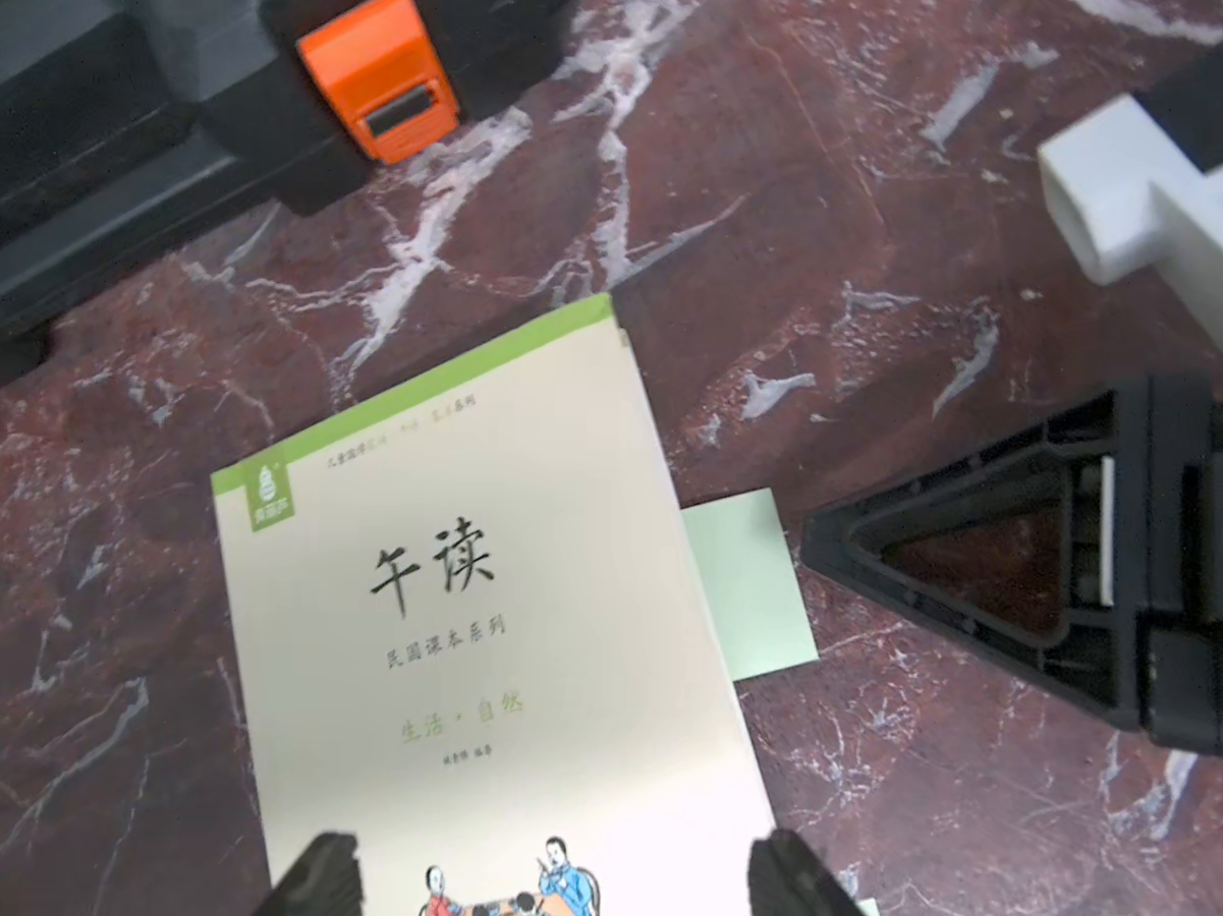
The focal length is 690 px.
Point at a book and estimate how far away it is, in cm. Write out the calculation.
Location: (489, 699)
Endpoints: (261, 814), (726, 674)
Apparent size = sqrt((726 - 261)**2 + (814 - 674)**2) = 486 px
Real size ~ 16.2 cm
Depth = focal length * real size / apparent size = 690 * 16.2 / 486 = 23.0 cm
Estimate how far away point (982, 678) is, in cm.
20.1
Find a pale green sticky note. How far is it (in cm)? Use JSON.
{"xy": [740, 552], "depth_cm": 21.9}
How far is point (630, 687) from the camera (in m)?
0.22
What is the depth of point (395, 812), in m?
0.22
